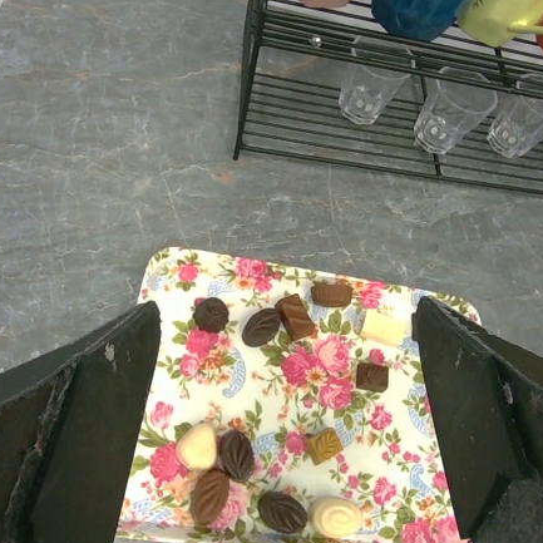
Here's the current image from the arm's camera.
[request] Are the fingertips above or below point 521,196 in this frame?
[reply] Below
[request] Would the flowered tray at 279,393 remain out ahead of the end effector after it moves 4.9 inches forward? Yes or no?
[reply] No
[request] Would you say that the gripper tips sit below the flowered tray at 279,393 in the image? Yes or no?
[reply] No
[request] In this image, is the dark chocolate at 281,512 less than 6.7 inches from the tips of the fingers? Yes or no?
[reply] No
